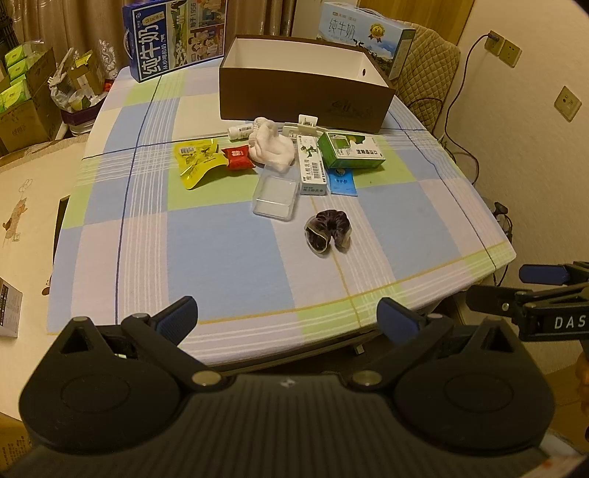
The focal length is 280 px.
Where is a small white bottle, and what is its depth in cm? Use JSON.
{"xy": [242, 131], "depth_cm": 47.8}
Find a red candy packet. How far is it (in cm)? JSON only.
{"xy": [238, 156], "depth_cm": 42.7}
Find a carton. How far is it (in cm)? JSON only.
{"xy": [279, 78], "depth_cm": 44.4}
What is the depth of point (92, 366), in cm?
5.3
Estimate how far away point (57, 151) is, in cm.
78.1
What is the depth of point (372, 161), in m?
0.46
